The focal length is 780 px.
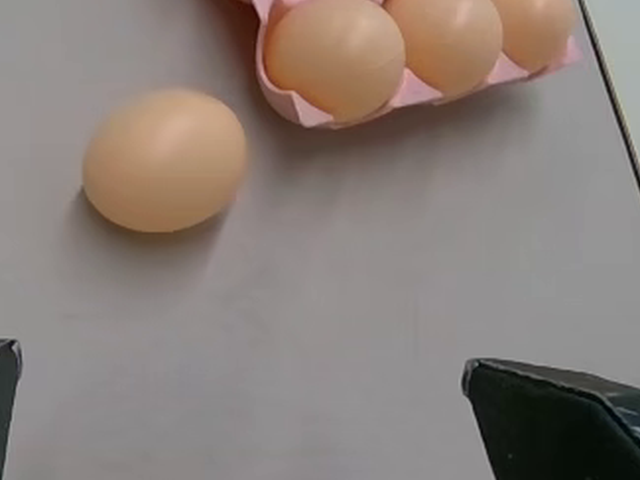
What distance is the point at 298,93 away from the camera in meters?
0.239

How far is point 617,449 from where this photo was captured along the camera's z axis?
0.240 feet

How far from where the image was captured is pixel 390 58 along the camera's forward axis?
0.241m

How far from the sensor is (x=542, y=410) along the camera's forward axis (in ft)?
0.285

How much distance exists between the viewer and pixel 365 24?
9.47 inches

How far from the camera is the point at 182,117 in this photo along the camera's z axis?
201 mm

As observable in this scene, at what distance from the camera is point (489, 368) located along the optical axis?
102 millimetres

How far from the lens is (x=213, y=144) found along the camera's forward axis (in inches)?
7.90

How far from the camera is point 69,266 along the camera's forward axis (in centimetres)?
19.3
